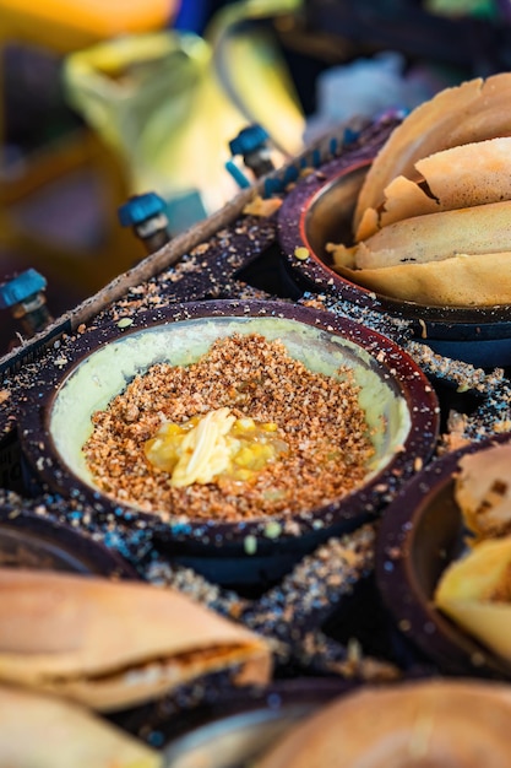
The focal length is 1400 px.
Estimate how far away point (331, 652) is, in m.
0.522
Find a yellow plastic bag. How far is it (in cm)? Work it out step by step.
Location: (177, 112)
Edges: (64, 77), (299, 149)
Span in the image = sqrt((299 - 64)^2 + (149 - 77)^2) = 246 px
True span: about 22.0 cm
Depth = focal length * true span / span in the image = 1400 * 22.0 / 246 = 125.2 cm
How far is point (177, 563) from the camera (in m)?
0.562
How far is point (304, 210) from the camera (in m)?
0.759
